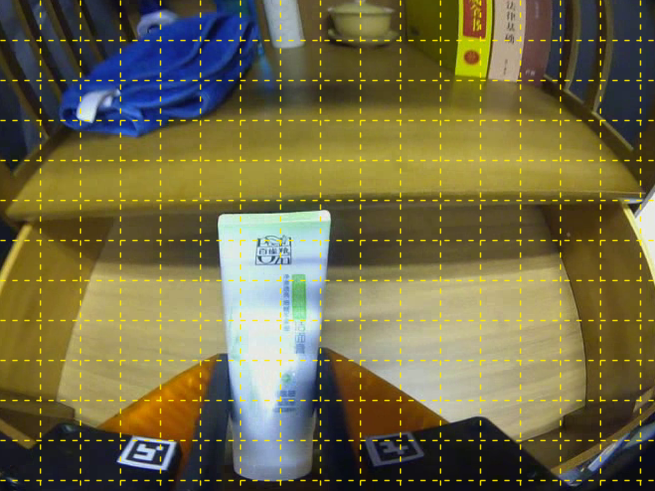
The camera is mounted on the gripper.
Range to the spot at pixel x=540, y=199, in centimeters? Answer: 16.1 centimetres
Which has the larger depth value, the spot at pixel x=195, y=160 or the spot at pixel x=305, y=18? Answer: the spot at pixel x=305, y=18
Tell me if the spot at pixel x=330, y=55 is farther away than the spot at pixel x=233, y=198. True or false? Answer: true
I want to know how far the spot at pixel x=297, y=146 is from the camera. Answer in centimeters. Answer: 19.0 centimetres
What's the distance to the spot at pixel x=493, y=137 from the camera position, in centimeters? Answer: 18.8 centimetres
